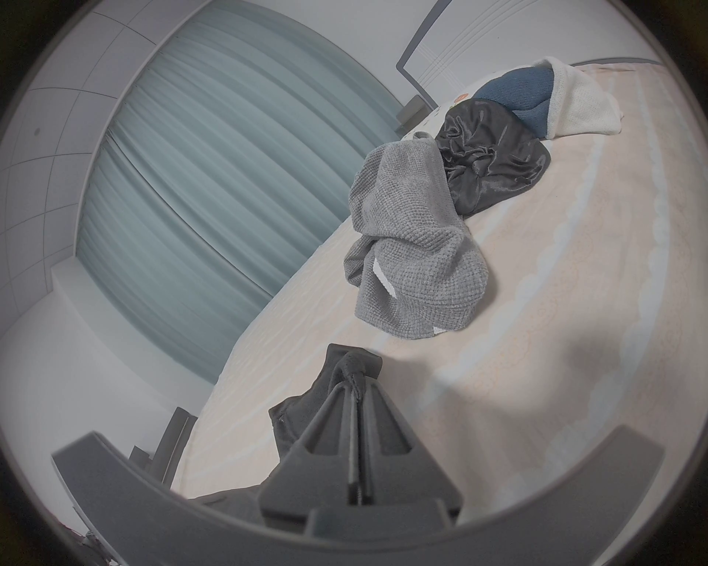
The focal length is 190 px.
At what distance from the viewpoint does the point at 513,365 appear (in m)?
0.080

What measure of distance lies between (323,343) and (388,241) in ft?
0.561

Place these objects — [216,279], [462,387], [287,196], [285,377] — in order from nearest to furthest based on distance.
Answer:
[462,387] → [285,377] → [287,196] → [216,279]

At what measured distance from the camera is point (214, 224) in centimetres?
116.6

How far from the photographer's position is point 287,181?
112.9 centimetres

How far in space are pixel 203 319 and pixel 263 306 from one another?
2.141 feet

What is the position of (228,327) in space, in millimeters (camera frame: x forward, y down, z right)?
(1513, 398, -1124)

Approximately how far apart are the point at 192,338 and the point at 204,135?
180.3 cm

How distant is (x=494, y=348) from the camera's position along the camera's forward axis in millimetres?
95

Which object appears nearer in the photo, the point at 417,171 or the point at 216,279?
the point at 417,171

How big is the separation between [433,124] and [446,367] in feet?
2.355

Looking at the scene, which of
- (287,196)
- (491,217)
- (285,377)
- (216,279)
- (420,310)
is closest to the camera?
(420,310)

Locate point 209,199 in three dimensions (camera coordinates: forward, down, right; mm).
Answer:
(1088, -601, -1021)

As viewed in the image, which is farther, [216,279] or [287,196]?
[216,279]

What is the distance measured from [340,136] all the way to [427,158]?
1.214 meters

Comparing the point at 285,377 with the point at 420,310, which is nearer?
the point at 420,310

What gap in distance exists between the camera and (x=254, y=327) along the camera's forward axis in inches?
36.90

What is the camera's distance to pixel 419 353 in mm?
135

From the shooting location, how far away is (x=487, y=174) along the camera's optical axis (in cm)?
16.8

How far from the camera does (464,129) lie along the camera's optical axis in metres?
0.182

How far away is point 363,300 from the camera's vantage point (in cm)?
18.3

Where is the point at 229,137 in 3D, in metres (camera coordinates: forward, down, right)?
(0.946, -0.986, -0.833)

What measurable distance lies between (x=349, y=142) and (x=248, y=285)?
128.0cm
